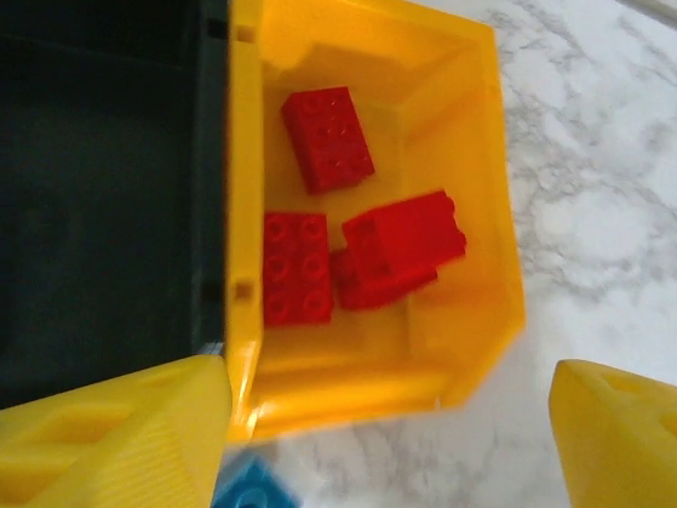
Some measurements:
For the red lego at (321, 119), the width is 1.4in.
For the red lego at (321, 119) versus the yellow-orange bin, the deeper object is the red lego.
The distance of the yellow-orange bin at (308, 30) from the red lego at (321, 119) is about 1.8in.
